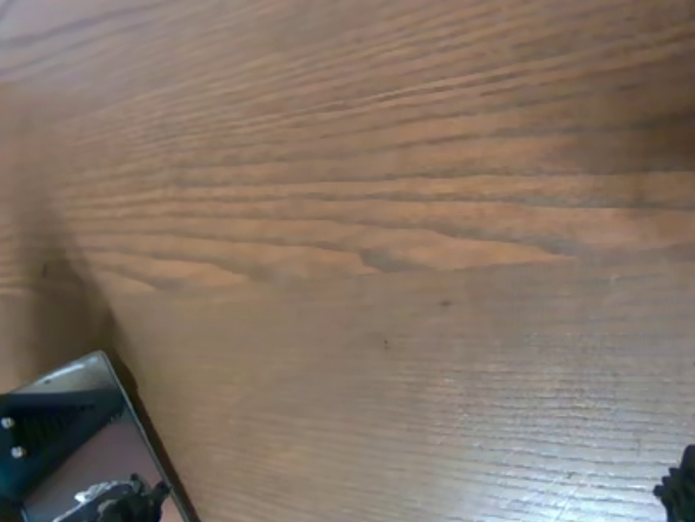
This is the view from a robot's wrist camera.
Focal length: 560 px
1. Gripper needs to go left or right to reach the phone at (118, 458)?
left
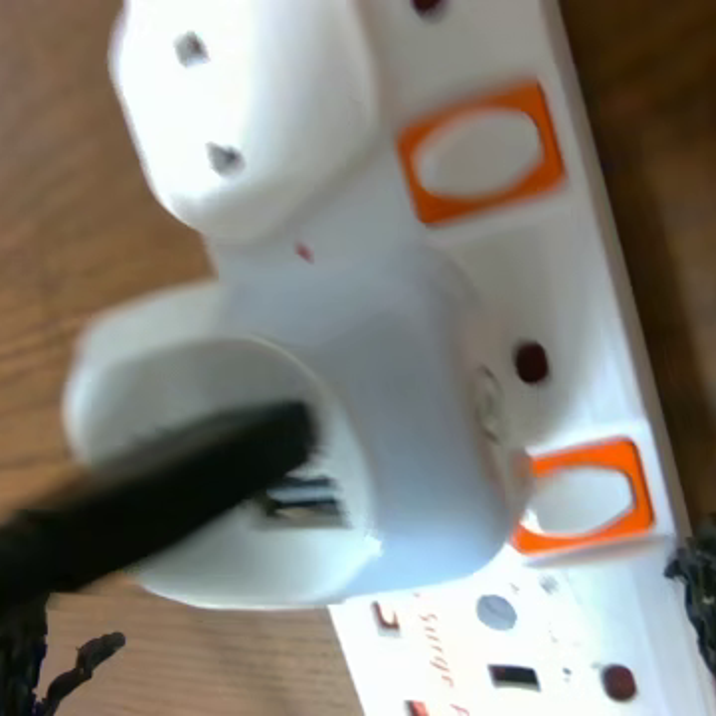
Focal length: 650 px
2. Gripper needs to go left or right to reach the socket?
right
